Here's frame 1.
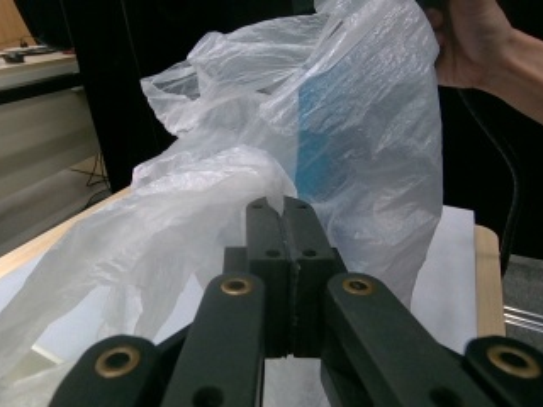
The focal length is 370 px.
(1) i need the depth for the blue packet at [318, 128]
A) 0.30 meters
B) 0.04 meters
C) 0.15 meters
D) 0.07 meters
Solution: C
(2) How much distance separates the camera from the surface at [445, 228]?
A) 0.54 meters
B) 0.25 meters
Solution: A
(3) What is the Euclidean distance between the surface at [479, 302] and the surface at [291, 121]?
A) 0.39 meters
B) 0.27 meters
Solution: A
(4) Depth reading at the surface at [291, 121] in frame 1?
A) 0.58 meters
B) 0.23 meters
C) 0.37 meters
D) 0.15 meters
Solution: D
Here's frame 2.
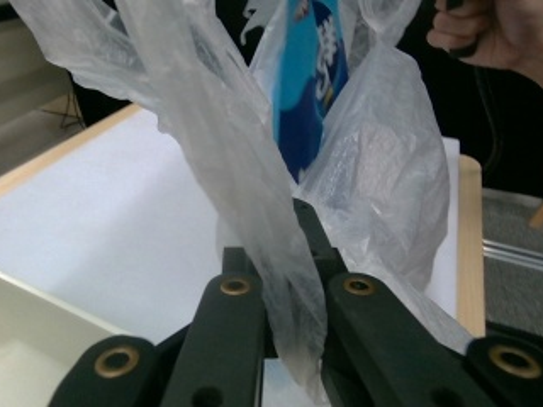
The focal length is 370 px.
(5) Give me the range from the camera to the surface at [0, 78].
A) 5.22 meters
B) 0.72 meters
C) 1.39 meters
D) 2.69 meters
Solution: C
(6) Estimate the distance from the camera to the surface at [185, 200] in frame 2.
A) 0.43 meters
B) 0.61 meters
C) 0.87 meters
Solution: A
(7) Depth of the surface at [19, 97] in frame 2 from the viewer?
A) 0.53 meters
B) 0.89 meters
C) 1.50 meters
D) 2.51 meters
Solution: C
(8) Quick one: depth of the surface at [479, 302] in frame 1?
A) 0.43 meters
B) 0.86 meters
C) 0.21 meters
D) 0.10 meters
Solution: A
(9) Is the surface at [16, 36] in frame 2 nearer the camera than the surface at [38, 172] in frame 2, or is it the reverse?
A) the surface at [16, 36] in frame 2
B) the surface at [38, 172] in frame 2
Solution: B
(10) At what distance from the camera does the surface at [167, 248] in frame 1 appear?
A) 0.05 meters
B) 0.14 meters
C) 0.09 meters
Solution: B
